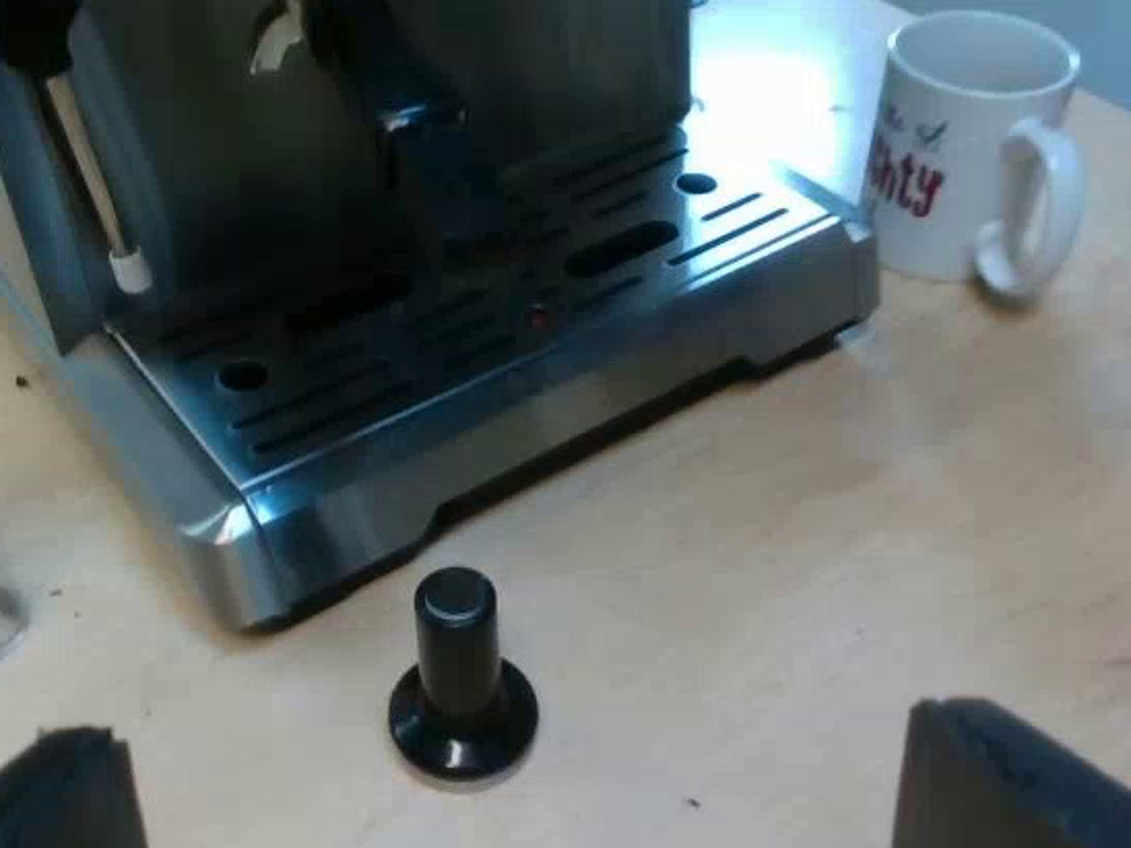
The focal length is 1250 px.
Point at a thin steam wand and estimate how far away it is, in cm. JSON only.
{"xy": [89, 176], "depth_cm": 42.7}
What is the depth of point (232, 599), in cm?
42.2
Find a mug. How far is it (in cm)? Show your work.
Position in the image: (966, 145)
Opposite edges: (874, 134), (1079, 170)
Size in the image = √((1079 - 874)² + (170 - 134)²) = 208 px
Actual size ≈ 9.3 cm
Distance from the camera = focal length × actual size / size in the image = 1250 × 9.3 / 208 = 55.9 cm
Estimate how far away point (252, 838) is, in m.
0.390
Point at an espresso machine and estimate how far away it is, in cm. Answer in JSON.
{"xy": [327, 124], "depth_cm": 48.0}
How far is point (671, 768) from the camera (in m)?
0.404
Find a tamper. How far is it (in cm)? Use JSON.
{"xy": [459, 671], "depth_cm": 37.6}
